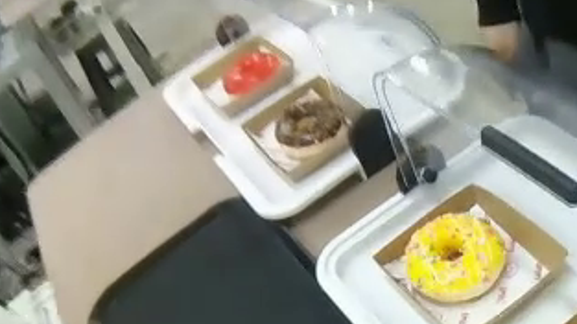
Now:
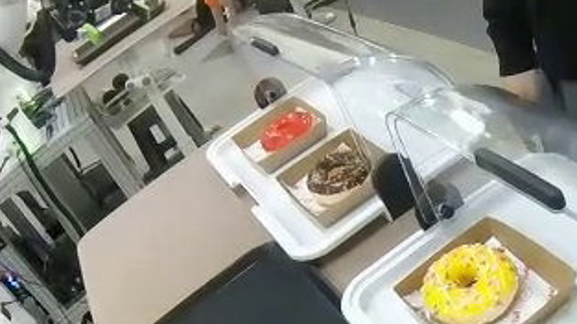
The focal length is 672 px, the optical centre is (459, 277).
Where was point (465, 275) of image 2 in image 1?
[450, 246]
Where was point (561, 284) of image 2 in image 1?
[550, 262]
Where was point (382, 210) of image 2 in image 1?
[357, 168]
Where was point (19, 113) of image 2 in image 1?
out of view
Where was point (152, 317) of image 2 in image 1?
[110, 276]
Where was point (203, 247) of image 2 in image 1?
[163, 197]
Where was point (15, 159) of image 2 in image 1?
out of view
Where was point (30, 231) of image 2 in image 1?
out of view
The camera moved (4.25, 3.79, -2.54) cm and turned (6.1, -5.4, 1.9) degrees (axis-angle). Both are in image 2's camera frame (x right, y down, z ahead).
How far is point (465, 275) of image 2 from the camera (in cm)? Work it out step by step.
Same point in image 1: (450, 246)
Lens distortion: small
Without the rotation = (450, 246) rotated by (-6.1, 5.4, -1.9) degrees = (514, 317)
Disparity in x = 514 - 465 = 49 px
Pixels from centre = 514 - 459 = 55 px
Depth = (focal length * move right - pixels from centre * move ahead) / disparity = (672 * 4.25 - 55 * (-2.54)) / 49 = (2856 - (-139.7)) / 49 = 2995.7 / 49 = 61.1 cm
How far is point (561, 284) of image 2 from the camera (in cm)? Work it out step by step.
Same point in image 1: (550, 262)
Lens distortion: small
Without the rotation = (550, 262) rotated by (-6.1, 5.4, -1.9) degrees = (617, 330)
Disparity in x = 617 - 561 = 56 px
Pixels from centre = 617 - 459 = 158 px
Depth = (focal length * move right - pixels from centre * move ahead) / disparity = (672 * 4.25 - 158 * (-2.54)) / 56 = (2856 - (-401.32)) / 56 = 3257.32 / 56 = 58.2 cm
